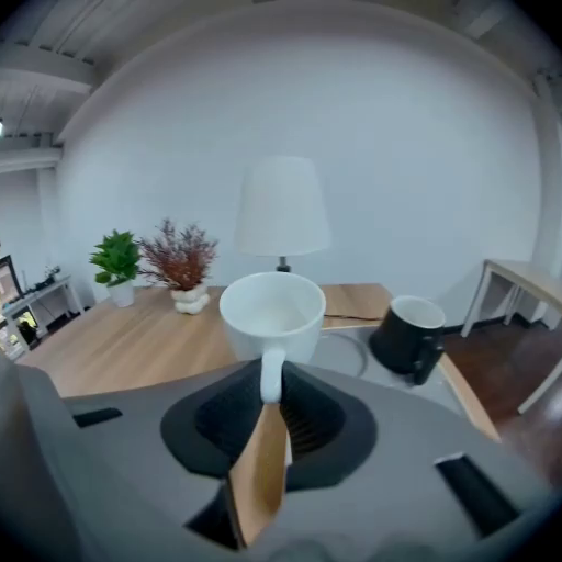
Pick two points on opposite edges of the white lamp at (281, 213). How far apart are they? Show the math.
True size: about 15.9 cm
Endpoints: (238, 213), (325, 213)
Apparent size = 325 - 238 = 87 px
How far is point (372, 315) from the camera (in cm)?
39.3
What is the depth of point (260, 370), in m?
0.096
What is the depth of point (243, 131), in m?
0.434
